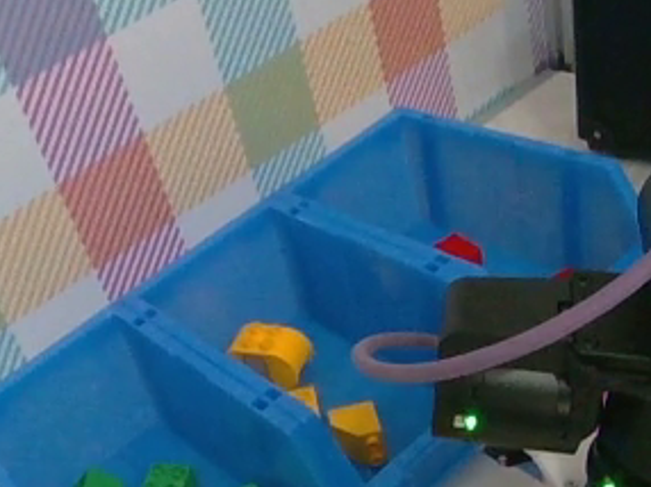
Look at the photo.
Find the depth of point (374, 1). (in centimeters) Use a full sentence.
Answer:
The distance from the camera to point (374, 1) is 86.9 cm.
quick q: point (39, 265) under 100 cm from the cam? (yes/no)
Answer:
yes
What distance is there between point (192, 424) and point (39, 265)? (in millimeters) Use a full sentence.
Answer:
The Euclidean distance from point (192, 424) to point (39, 265) measures 196 mm.
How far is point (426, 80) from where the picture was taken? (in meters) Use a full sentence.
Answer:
From the lens, point (426, 80) is about 0.952 m away.
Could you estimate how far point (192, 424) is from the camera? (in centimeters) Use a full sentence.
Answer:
Point (192, 424) appears at a camera distance of 63.2 cm.
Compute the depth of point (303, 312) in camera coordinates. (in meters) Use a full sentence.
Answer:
Seen from the camera, point (303, 312) lies at a depth of 0.746 m.
